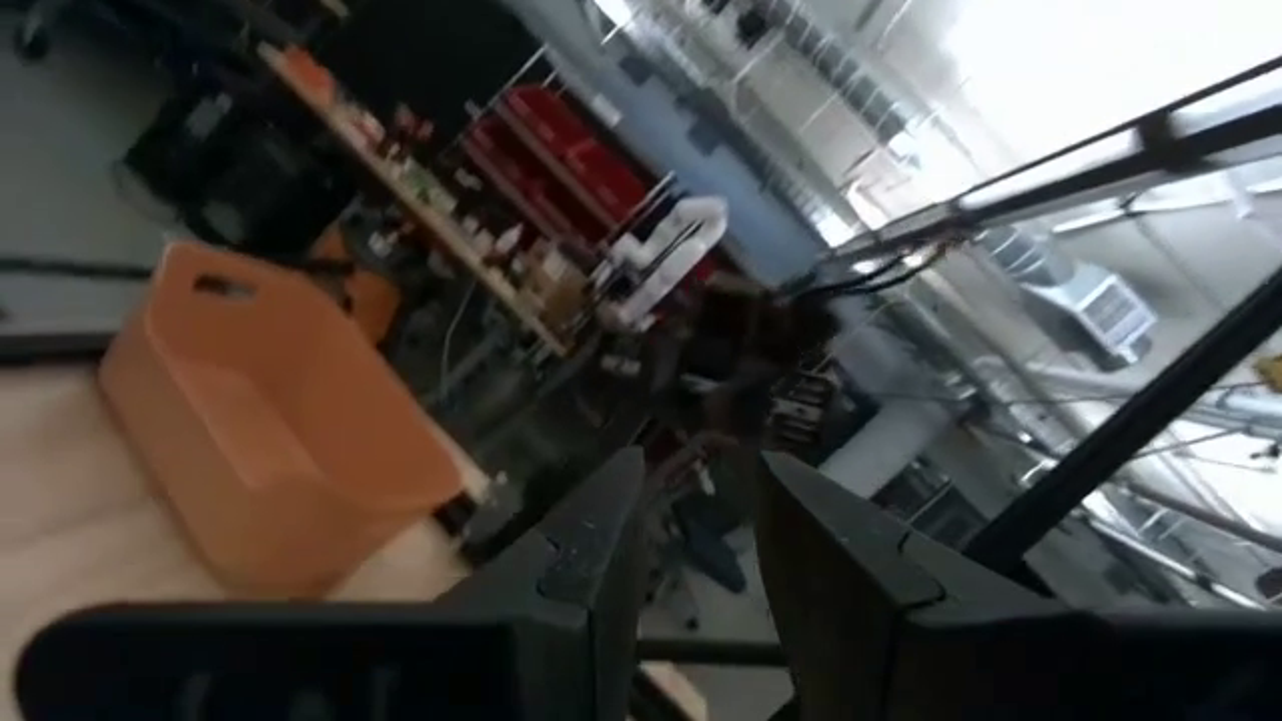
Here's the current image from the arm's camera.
Operator: I'm curious how wide the orange basket is. Use millimeters.
Robot: 273 mm
